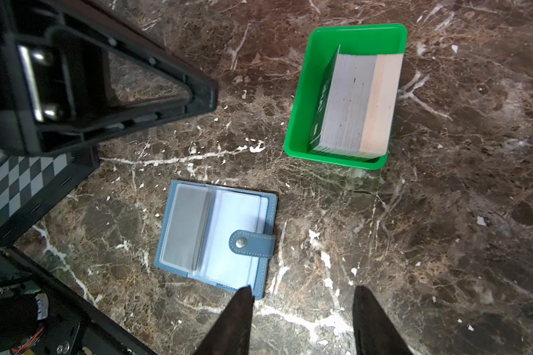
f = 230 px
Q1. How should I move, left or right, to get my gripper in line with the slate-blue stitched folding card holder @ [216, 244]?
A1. Aligning the TCP with the slate-blue stitched folding card holder @ [216, 244] requires a shift to the left.

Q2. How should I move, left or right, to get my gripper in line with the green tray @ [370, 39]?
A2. Aligning the TCP with the green tray @ [370, 39] requires a shift to the right.

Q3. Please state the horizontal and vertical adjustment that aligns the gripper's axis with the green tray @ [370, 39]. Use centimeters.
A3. In the gripper frame, pointing the fingers straight at the green tray @ [370, 39] calls for a shift of 7.3 cm right and 8.9 cm up.

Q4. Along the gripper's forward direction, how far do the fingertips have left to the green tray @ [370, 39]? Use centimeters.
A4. The axial distance from the jaws to the green tray @ [370, 39] is 19.6 cm.

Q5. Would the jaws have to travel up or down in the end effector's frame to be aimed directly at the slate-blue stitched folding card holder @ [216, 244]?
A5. In the tool frame, pointing straight at the slate-blue stitched folding card holder @ [216, 244] requires the gripper to move down.

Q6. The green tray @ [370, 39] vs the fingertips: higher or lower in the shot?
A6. The green tray @ [370, 39] is higher in the shot.

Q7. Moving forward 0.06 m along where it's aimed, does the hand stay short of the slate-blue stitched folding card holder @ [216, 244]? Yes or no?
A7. Yes.

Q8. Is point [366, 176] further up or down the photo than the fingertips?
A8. Point [366, 176] is further up in the photo.

